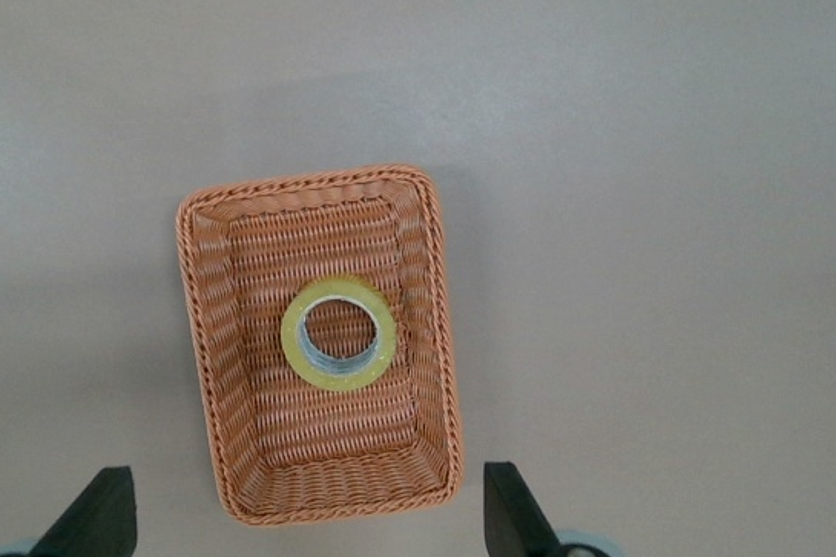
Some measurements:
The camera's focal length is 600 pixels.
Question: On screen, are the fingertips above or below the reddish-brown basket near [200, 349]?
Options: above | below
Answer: below

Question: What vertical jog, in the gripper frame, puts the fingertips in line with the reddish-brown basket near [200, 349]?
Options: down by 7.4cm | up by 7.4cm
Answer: down by 7.4cm

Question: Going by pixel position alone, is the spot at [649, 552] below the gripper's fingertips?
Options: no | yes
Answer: yes

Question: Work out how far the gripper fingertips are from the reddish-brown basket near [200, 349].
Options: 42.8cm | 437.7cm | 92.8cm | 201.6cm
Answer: 42.8cm

